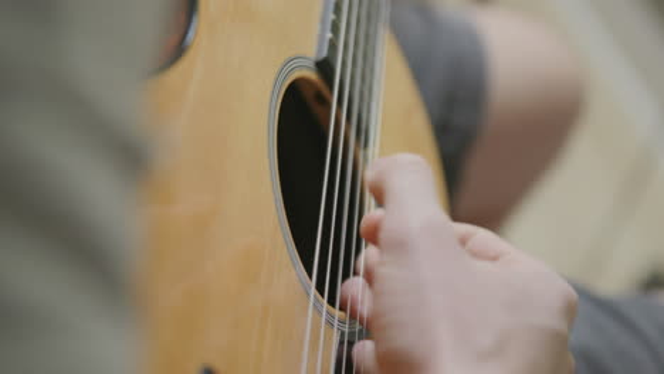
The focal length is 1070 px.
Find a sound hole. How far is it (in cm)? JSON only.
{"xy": [308, 183], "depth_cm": 43.6}
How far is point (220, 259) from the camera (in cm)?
35.1
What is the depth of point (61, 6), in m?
0.23
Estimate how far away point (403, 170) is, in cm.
39.3
